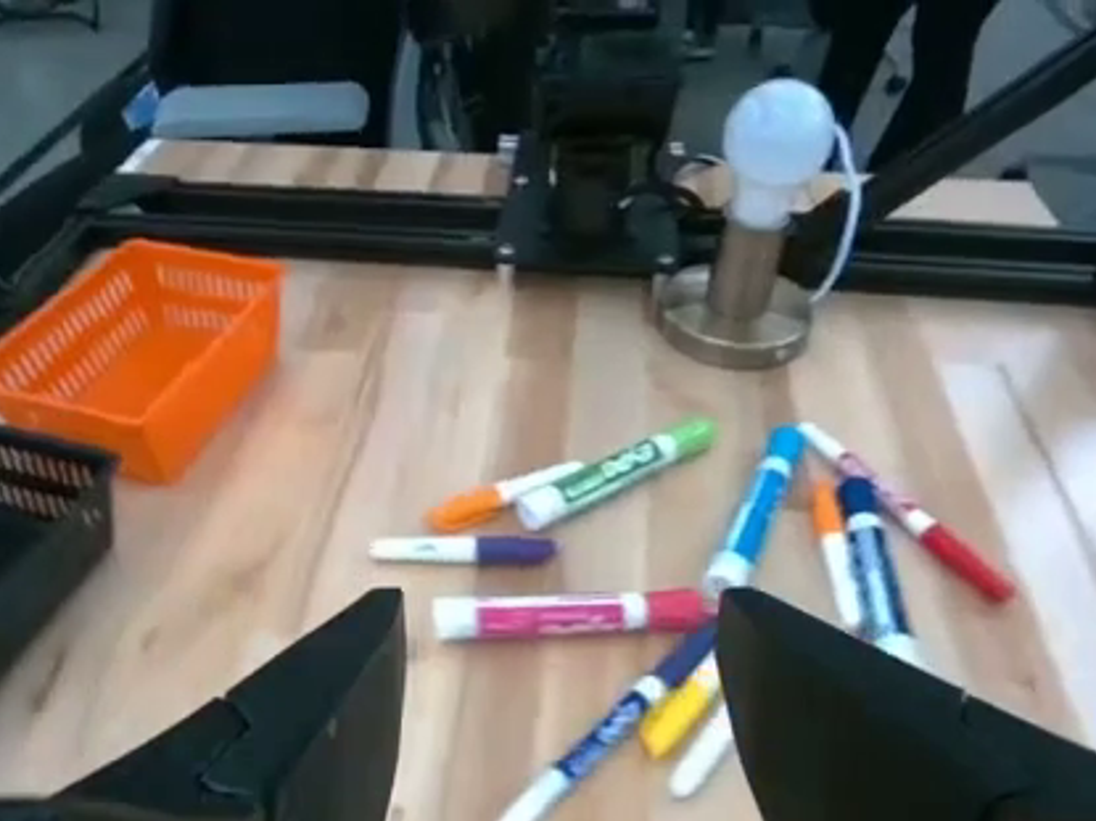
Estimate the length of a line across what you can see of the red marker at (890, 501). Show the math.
Physical size ~ 13.2 cm
Edges: (801, 428), (1009, 598)
Apparent size = sqrt((1009 - 801)**2 + (598 - 428)**2) = 269 px
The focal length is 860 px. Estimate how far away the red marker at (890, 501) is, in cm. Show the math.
Depth = focal length * physical size / apparent size = 860 * 13.2 / 269 = 42.2 cm
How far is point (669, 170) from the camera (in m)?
0.666
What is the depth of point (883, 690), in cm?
7.6
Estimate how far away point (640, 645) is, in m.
0.377
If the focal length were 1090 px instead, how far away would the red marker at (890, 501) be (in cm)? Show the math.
Depth = focal length * physical size / apparent size = 1090 * 13.2 / 269 = 53.5 cm
